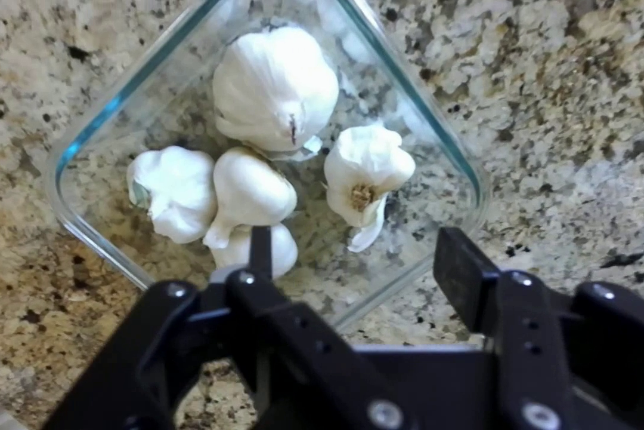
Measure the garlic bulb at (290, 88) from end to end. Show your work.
Physical span ≈ 6.2 cm
Opposite edges: (213, 96), (338, 84)
Span in pixels = √((338 − 213)² + (96 − 84)²) = 126 px
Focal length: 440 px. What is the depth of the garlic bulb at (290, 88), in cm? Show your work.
Distance from the camera = focal length × physical span ÷ span in pixels = 440 × 6.2 ÷ 126 = 21.7 cm
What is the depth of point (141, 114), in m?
0.248
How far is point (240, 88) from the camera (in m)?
0.206
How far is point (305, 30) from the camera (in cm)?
23.3
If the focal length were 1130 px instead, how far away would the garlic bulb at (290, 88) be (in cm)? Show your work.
Distance from the camera = focal length × physical span ÷ span in pixels = 1130 × 6.2 ÷ 126 = 55.6 cm
